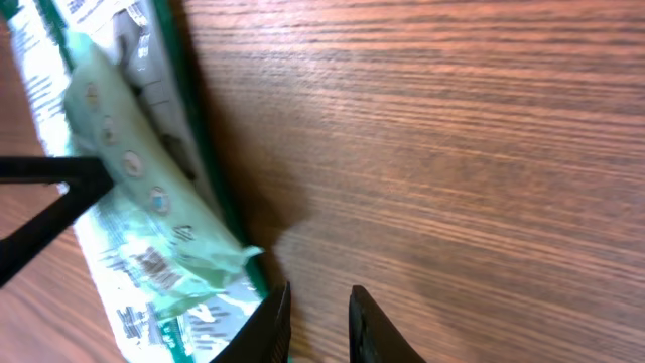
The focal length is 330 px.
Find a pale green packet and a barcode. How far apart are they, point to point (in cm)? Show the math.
Pale green packet: at (186, 263), depth ≈ 15.8 cm
Barcode: at (153, 263), depth ≈ 16.7 cm
Offset across the image ≈ 2.1 cm
Depth offset = 16.7 - 15.8 = 0.9 cm
Straight-line distance = √(offset across the image² + depth offset²) = √(2.1² + 0.9²) = 2.3 cm
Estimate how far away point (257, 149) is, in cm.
15.1
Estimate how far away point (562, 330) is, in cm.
11.2
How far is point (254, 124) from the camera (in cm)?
14.9
